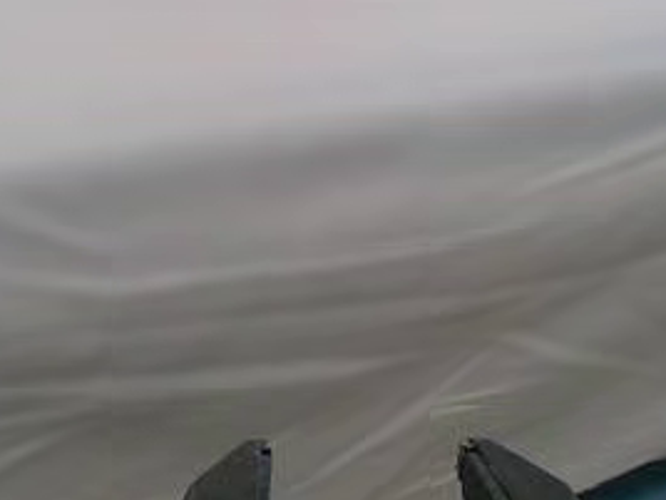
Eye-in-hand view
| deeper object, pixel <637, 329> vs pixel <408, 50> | pixel <637, 329> |
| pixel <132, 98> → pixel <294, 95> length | 4.1 centimeters |
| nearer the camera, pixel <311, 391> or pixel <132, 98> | pixel <132, 98> |
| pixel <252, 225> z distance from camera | 25.7 centimeters |
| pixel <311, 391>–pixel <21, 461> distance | 8.6 centimeters |
